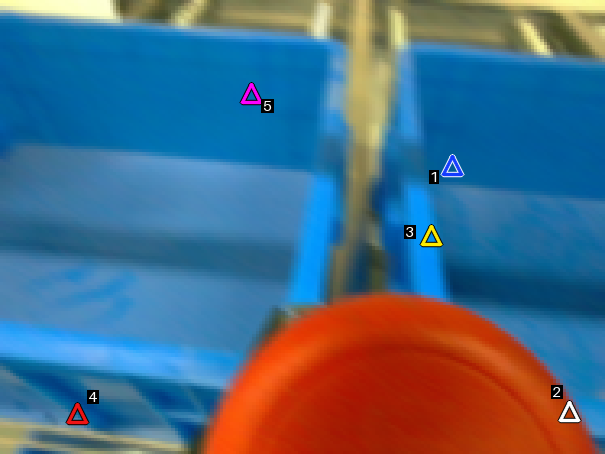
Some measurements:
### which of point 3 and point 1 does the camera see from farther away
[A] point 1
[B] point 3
A

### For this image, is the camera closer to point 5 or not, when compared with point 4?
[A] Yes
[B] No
B

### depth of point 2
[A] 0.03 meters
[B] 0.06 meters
B

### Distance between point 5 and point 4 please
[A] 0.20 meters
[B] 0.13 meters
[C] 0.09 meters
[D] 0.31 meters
D

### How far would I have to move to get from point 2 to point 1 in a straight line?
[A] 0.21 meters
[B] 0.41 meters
B

